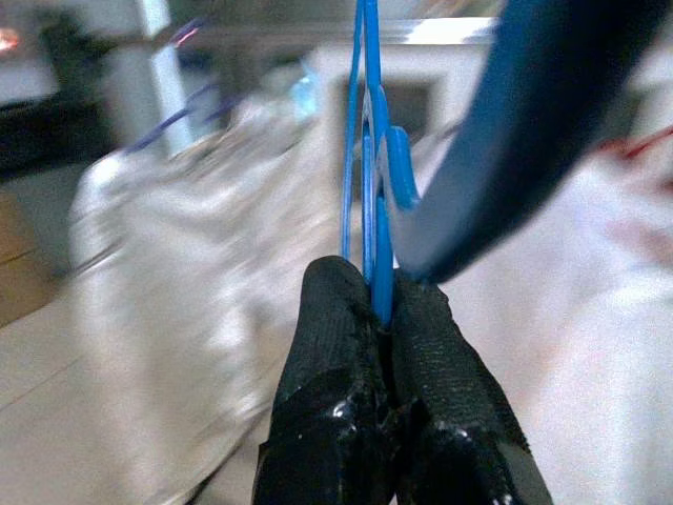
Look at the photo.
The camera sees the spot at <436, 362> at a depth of 0.06 m.
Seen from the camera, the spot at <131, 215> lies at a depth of 0.47 m.
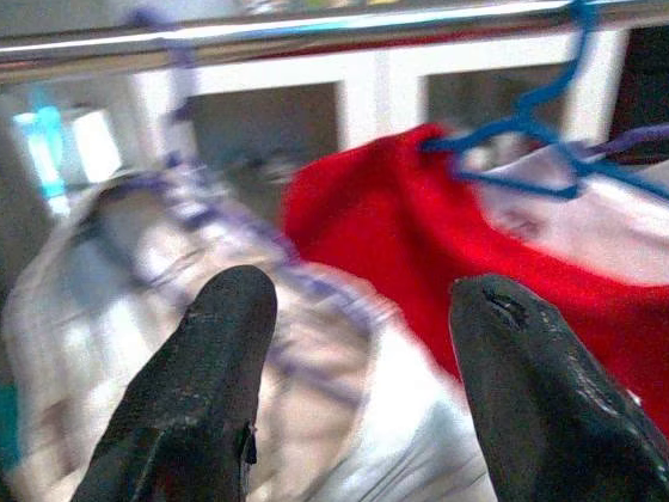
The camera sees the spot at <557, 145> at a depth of 0.34 m.
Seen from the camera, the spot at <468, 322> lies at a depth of 0.09 m.
